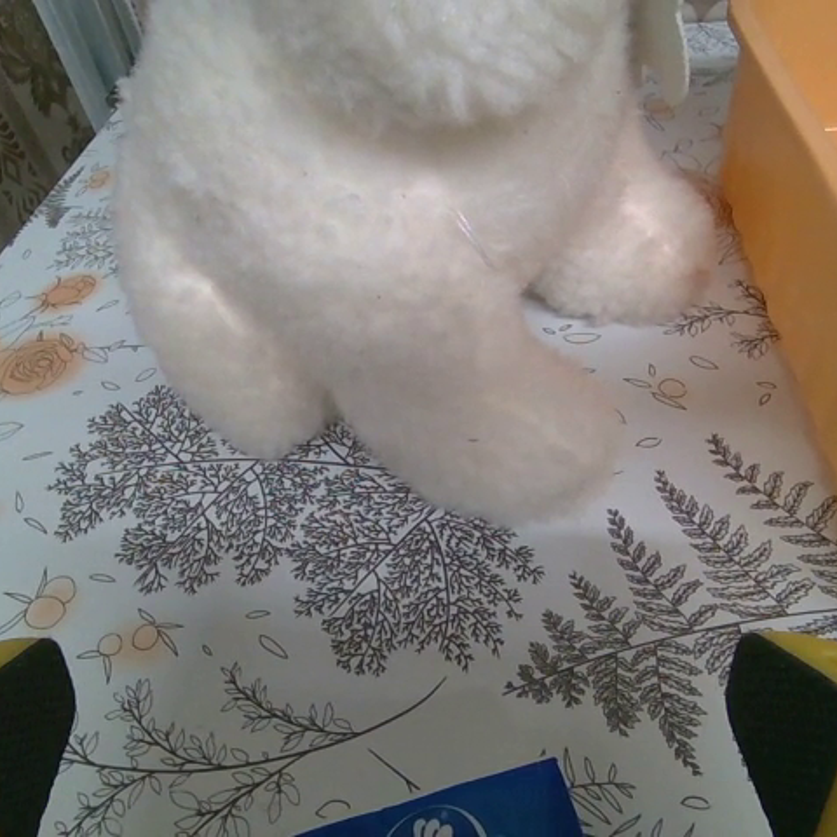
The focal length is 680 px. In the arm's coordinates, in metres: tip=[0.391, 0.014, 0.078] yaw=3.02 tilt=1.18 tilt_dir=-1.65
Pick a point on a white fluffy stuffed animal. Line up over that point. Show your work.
White fluffy stuffed animal: at (398, 227)
Going straight down, the gripper lands at: (430, 784)
Gap right in the image ~ 0.005 m (as if seen from straight overhead; perspective puts the point's pixel left of the landing spot)
Gap up in the image ~ 0.070 m
Image right, in the arm's axes = (cos(yaw), sin(yaw)) = (cos(3.02), sin(3.02)) = (-0.993, 0.121)
Image up, in the arm's axes = (-sin(yaw), cos(yaw)) = (-0.121, -0.993)
Move = gap right * image right + gap up * image up = 0.005 * (-0.993, 0.121) + 0.070 * (-0.121, -0.993) = (-0.013, -0.069) m
New position = tip + move = (0.391, 0.014) + (-0.013, -0.069) = (0.378, -0.055) m
Distance to move = sqrt((-0.013)**2 + (-0.069)**2) = 0.070 m
Lined up before the move (within 0.02 m)? 0.070 >= 0.02, so no
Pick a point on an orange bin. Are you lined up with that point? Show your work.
Orange bin: at (823, 297)
Going straight down, the gripper lands at: (430, 784)
Gap right in the image ~ 0.098 m
Gap up in the image ~ 0.086 m
Image right, in the arm's axes = (cos(yaw), sin(yaw)) = (cos(3.02), sin(3.02)) = (-0.993, 0.121)
Image up, in the arm's axes = (-sin(yaw), cos(yaw)) = (-0.121, -0.993)
Move = gap right * image right + gap up * image up = 0.098 * (-0.993, 0.121) + 0.086 * (-0.121, -0.993) = (-0.108, -0.074) m
New position = tip + move = (0.391, 0.014) + (-0.108, -0.074) = (0.283, -0.060) m
Distance to move = sqrt((-0.108)**2 + (-0.074)**2) = 0.131 m
Lined up (within 0.02 m)? 0.131 >= 0.02, so no
